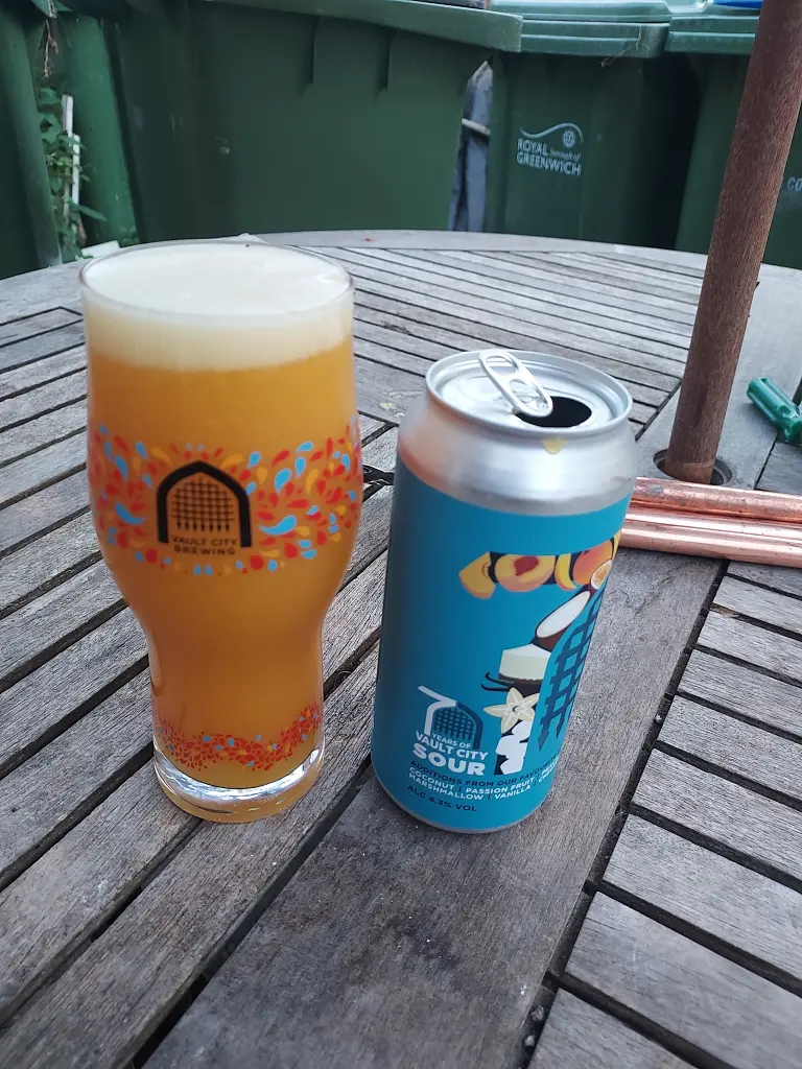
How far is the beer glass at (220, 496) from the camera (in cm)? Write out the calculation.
Edge pixels: (216, 240), (238, 820)
True size ≈ 17.5 cm
Apparent size = √((238 - 216)² + (820 - 240)²) = 580 px
Focal length ≈ 740 px
Depth = focal length × true size / apparent size = 740 × 17.5 / 580 = 22.3 cm
